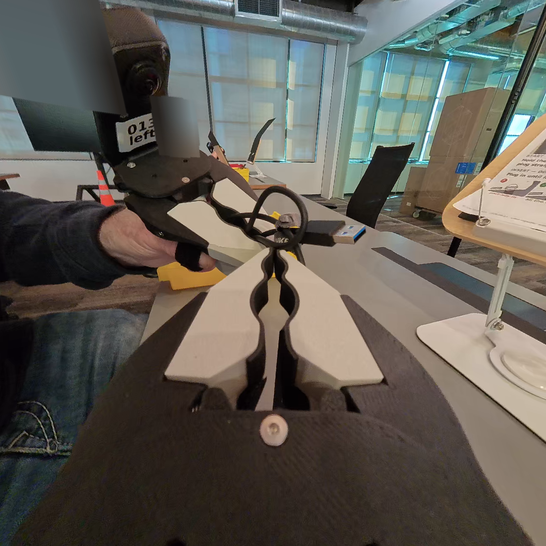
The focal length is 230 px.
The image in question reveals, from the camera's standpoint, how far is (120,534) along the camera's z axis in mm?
37

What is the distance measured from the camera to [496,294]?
0.32 metres

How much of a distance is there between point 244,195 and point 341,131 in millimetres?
5619

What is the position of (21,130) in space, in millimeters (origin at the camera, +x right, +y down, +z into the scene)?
(-3986, -2251, 3631)

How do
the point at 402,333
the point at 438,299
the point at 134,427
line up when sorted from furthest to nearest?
the point at 438,299, the point at 402,333, the point at 134,427

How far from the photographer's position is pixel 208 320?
0.08 meters

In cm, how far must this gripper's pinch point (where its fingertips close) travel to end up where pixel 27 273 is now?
31.5

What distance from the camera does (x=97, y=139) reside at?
287.8cm

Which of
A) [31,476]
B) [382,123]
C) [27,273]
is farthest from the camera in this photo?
[382,123]

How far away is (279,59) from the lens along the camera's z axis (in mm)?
4176

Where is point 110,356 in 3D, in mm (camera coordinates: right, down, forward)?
(-233, 120, 328)

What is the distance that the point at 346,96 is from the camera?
4499 mm

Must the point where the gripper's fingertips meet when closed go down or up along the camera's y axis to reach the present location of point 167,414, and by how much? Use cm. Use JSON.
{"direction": "down", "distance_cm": 4.9}

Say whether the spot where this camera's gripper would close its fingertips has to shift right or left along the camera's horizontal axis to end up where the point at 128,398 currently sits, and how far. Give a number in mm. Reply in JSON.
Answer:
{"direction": "left", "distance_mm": 37}

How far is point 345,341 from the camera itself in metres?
0.07

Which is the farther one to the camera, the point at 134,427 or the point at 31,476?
the point at 31,476

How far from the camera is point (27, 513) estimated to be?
19.3 cm

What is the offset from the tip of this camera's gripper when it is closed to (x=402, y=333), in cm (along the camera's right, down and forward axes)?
(20.3, 11.1, 20.7)

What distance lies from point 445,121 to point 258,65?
3274 millimetres

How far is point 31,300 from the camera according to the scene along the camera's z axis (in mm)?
1604

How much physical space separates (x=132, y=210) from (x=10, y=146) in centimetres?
573.4

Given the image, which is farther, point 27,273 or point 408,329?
point 408,329

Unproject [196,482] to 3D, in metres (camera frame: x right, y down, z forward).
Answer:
(-0.014, 0.039, 0.042)

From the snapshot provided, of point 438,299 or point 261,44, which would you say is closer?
point 438,299

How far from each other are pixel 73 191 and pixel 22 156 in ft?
2.54

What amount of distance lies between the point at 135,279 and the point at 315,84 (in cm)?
497.7

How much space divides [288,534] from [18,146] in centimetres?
587.4
